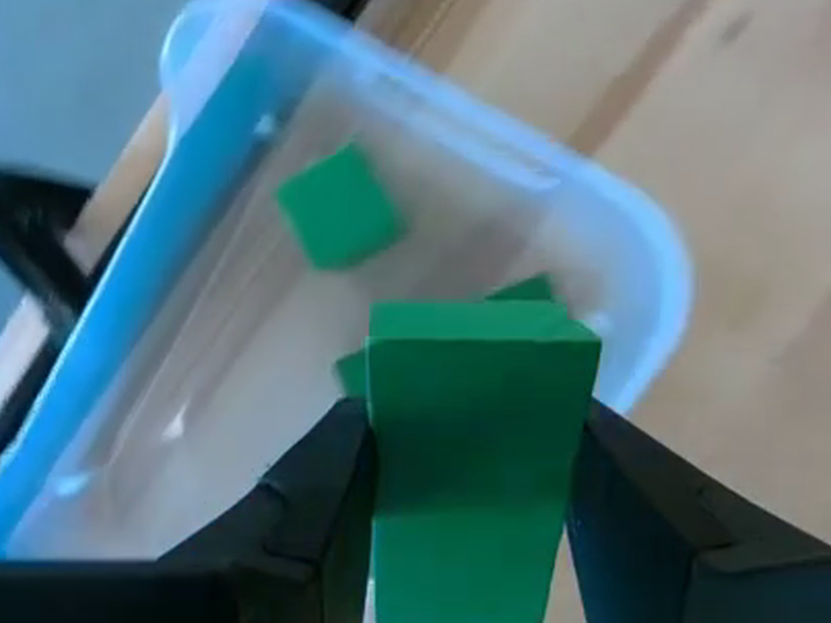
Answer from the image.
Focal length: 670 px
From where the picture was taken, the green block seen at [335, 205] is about 0.210 meters away.
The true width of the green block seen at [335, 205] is 0.032 meters.
